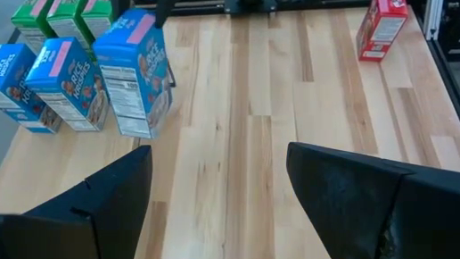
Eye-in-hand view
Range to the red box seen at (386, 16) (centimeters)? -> It's about 49.7 cm away.
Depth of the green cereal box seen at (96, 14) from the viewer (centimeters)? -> 37.9 cm from the camera.
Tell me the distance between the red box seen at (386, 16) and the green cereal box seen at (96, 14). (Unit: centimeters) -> Approximately 48.0 cm.
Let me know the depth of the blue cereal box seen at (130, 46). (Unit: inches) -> Somewhere near 10.0 in.
